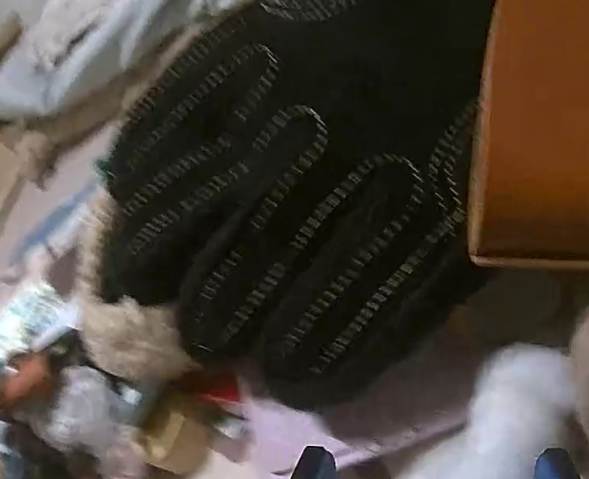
whether the surface at (108, 174) is farther from the viewer than the surface at (427, 28)
(a) Yes
(b) No
a
How far are the surface at (427, 28) and the surface at (292, 88) from each other?
(a) 0.042 m
(b) 0.067 m
a
What depth does the camera see the surface at (412, 10) at?
(a) 0.065 m
(b) 0.133 m
b
Please tell me the depth of the surface at (65, 381) as seen from the camera.
(a) 0.229 m
(b) 0.153 m
(c) 0.102 m
a
the camera and the surface at (74, 168) less than 0.33 m apart?
(a) No
(b) Yes
a
Which sits further from the lens, the surface at (252, 458) or the surface at (292, 88)?
(a) the surface at (292, 88)
(b) the surface at (252, 458)
b
Between the surface at (108, 174) and the surface at (74, 168), what's the distance?
(a) 0.679 m
(b) 1.042 m
a
